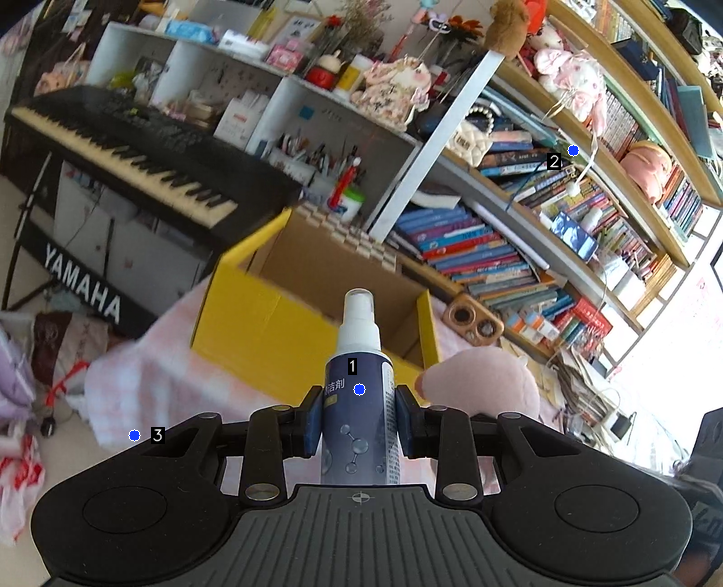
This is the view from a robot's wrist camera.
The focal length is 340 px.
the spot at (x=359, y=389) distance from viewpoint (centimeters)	13.1
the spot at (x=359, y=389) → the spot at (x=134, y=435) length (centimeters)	41.4
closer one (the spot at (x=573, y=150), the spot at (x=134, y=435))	spot at (x=134, y=435)
